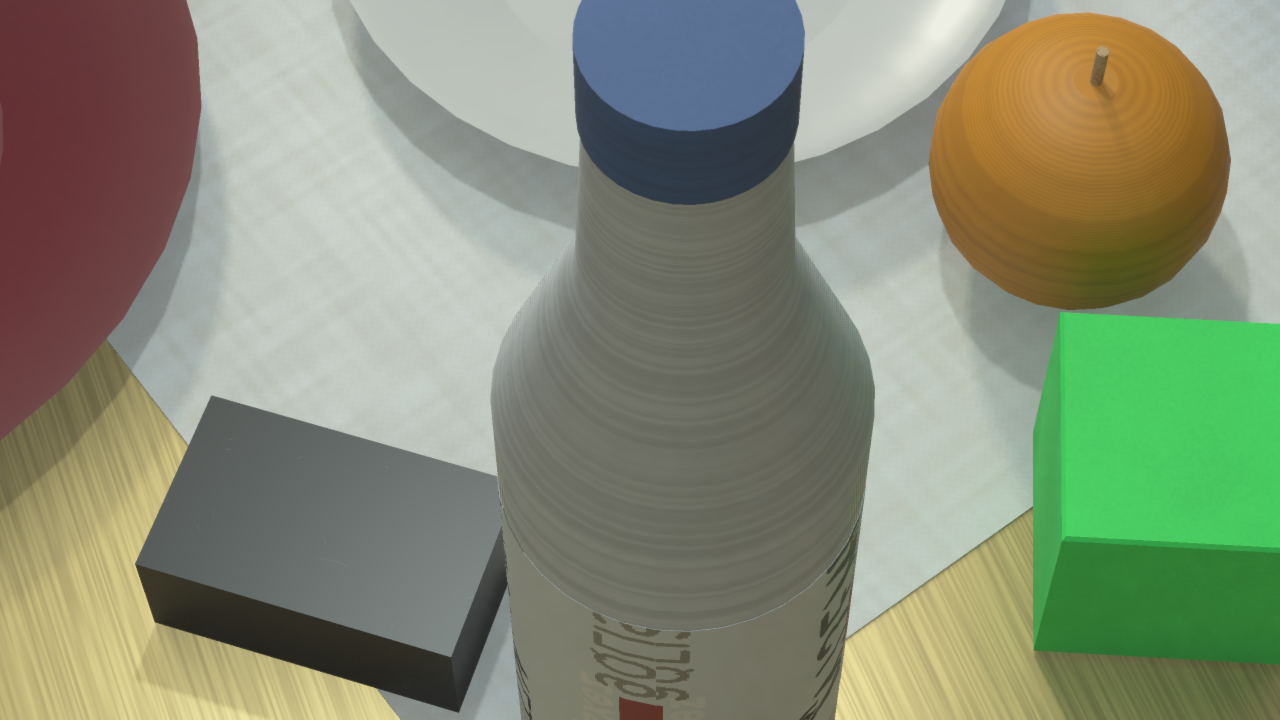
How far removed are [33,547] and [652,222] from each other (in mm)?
250

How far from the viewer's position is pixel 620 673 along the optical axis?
19.12 inches

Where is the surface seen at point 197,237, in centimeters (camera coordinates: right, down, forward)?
(-9.6, -2.6, 64.2)

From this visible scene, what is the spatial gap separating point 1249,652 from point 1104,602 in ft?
0.118

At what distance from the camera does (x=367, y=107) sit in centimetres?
65.9

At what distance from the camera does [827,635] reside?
49.9 centimetres

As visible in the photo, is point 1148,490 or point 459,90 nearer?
point 1148,490

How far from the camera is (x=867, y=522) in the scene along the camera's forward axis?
60.6 centimetres

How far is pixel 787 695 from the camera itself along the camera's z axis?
0.504 metres

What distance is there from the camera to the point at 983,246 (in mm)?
604

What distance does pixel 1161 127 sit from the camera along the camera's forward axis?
23.24 inches

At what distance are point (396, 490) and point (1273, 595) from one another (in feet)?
0.557

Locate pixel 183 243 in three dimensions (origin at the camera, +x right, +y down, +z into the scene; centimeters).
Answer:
(-9.9, -2.5, 64.1)

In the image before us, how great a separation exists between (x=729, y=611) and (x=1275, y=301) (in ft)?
0.703

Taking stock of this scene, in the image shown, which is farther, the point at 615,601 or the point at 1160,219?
the point at 1160,219

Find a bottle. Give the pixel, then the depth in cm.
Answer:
[682,393], 42.6 cm

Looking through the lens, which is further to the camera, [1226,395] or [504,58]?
[504,58]

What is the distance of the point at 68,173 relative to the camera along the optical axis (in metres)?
0.638
